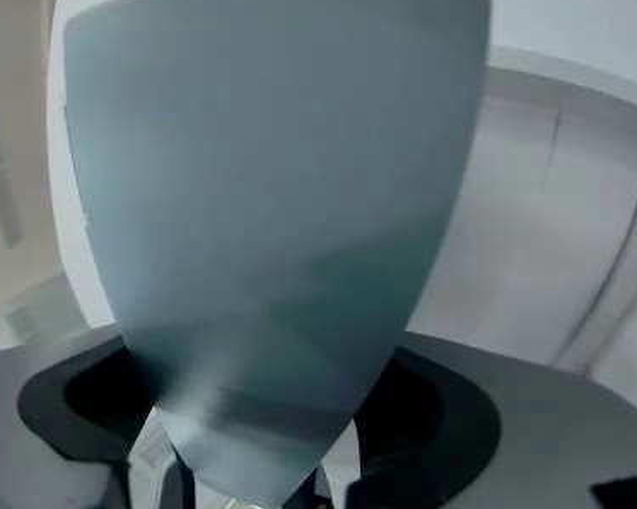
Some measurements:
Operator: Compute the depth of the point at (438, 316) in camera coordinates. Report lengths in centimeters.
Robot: approximately 55.3 cm
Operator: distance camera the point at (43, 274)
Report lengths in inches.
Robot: approximately 96.7 in
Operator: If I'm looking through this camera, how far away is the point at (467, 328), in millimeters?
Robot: approximately 542 mm
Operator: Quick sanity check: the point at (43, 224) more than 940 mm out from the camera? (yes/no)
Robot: yes
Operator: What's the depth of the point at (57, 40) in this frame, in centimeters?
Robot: approximately 56.3 cm
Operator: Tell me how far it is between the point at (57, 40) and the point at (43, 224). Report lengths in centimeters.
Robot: approximately 289.1 cm
